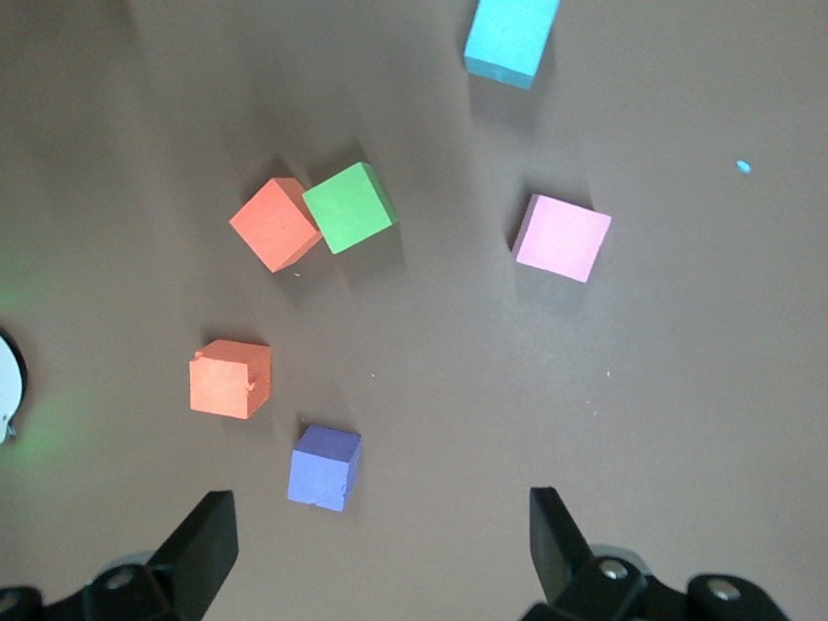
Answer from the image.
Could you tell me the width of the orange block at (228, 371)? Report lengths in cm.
7.9 centimeters

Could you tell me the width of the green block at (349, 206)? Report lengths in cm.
6.5 centimeters

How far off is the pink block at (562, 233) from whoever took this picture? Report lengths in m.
0.415 meters

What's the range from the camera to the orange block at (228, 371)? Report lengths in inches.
19.2 inches

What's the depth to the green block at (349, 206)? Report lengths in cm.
43.4 centimeters

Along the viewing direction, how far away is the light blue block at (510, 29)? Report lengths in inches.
15.2 inches

